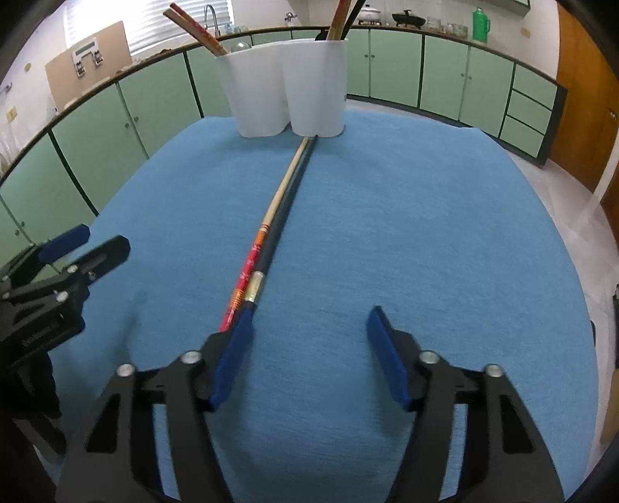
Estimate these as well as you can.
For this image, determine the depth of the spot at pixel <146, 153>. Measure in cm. Roughly 104.0 centimeters.
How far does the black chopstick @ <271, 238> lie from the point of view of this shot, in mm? 159 millimeters, roughly.
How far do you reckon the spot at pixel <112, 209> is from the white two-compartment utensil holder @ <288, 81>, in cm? About 27.0 centimeters.
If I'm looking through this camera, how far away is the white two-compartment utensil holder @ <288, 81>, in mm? Somewhere near 210 millimeters.
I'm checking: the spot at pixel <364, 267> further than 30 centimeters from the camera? no
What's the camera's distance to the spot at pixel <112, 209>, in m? Depth: 0.228 meters.
